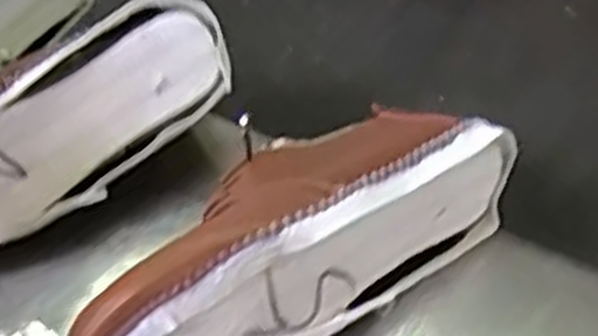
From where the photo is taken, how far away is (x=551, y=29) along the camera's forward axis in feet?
2.348

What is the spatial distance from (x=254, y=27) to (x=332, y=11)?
7.7 centimetres

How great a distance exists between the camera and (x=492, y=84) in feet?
2.177

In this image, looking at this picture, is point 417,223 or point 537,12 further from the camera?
point 537,12

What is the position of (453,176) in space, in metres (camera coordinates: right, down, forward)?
(0.077, 0.004, 0.467)

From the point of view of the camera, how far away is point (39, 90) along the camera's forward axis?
1.589 ft

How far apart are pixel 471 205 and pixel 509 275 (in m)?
0.040

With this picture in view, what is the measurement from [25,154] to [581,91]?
0.388m

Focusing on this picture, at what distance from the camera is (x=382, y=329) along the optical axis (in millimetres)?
462

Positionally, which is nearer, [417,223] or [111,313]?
[111,313]

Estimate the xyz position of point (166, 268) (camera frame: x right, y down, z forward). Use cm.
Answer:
(-5.5, 4.2, 38.4)

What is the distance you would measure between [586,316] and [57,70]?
0.979ft

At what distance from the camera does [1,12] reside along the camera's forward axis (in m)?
0.570

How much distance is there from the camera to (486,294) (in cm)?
48.0

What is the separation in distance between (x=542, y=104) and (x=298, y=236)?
31.0 cm

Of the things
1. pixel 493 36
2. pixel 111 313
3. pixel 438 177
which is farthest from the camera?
pixel 493 36

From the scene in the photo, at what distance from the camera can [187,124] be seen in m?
0.523

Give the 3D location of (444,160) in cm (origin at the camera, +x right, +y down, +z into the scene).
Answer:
(7.1, -0.4, 45.8)

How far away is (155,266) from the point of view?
0.385m

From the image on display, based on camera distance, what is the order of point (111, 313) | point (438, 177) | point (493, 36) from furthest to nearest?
point (493, 36) → point (438, 177) → point (111, 313)

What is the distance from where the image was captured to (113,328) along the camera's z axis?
380mm

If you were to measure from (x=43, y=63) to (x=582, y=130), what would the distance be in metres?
0.359
